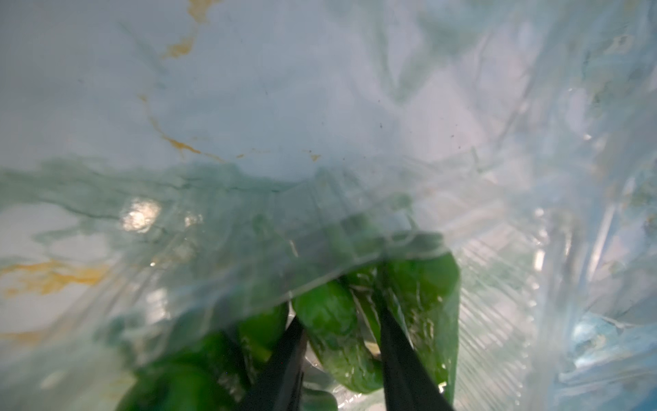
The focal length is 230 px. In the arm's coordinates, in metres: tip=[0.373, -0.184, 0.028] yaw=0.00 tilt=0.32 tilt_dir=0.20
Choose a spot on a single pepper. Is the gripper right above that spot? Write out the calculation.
Single pepper: at (324, 316)
Where the gripper would land: (337, 324)
Gap right in the image: about -0.007 m
Gap up in the image: about 0.016 m
Image right, in the arm's axes = (cos(yaw), sin(yaw)) = (cos(0.00), sin(0.00)) = (1.000, 0.000)
Image up, in the arm's axes = (-sin(yaw), cos(yaw)) = (0.000, 1.000)
Move = gap right * image right + gap up * image up = -0.007 * (1.000, 0.000) + 0.016 * (0.000, 1.000) = (-0.007, 0.016) m
Goal = tip + move = (0.373, -0.184) + (-0.007, 0.016) = (0.366, -0.168) m
Distance to move = sqrt((-0.007)^2 + 0.016^2) = 0.017 m
Lined up (within 0.02 m)? 0.017 < 0.02, so yes
